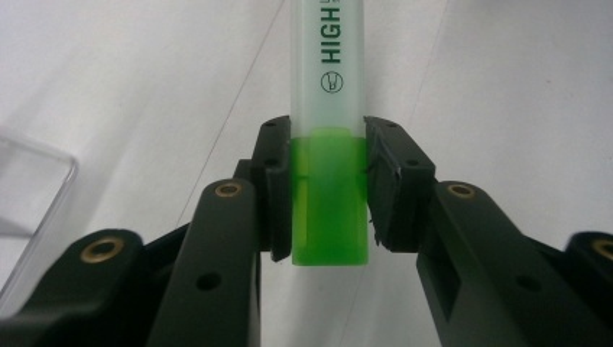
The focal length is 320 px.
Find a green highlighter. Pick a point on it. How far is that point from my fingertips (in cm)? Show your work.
Where the fingertips would meet: at (320, 160), depth ≈ 10.8 cm
Green highlighter: at (328, 140), depth ≈ 9.0 cm
Ahead = object depth − fingertip depth = 9.0 − 10.8 = -1.8 cm
Right of the fingertips ≈ 0.2 cm
Down from the fingertips ≈ -0.5 cm
Distance = √(ahead² + right² + down²) = √((-1.8)² + 0.2² + (-0.5)²) = 1.9 cm
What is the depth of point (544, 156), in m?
0.154
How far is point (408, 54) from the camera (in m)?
0.173
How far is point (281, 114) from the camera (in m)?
0.167
